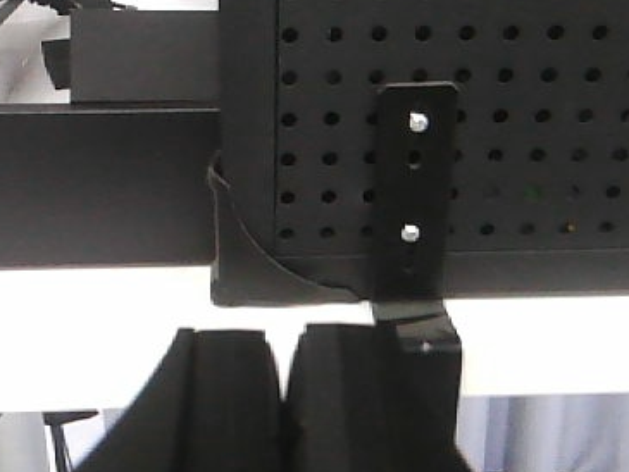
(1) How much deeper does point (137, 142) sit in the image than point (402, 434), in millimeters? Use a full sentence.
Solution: Taking point (402, 434) as the reference, point (137, 142) is farther away by 250 millimeters.
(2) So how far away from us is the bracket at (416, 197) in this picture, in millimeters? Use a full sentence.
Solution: The distance between the lens and the bracket at (416, 197) is 325 millimeters.
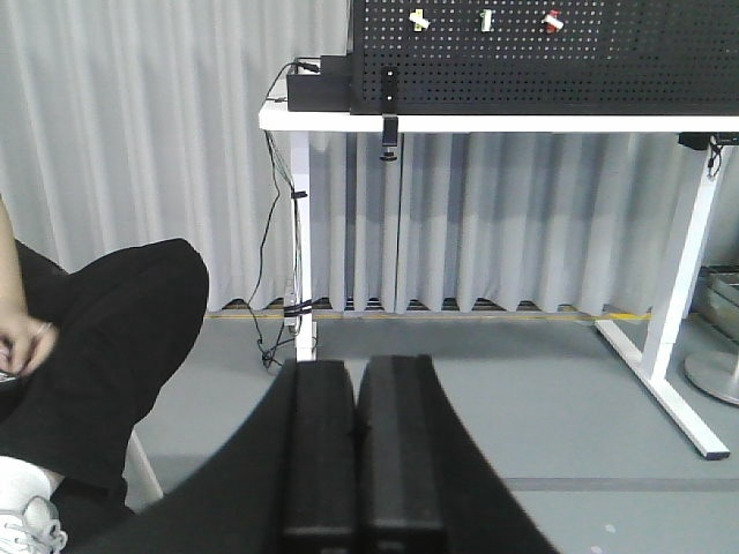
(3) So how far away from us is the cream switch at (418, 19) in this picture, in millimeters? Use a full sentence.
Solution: The distance between the lens and the cream switch at (418, 19) is 1040 millimeters.
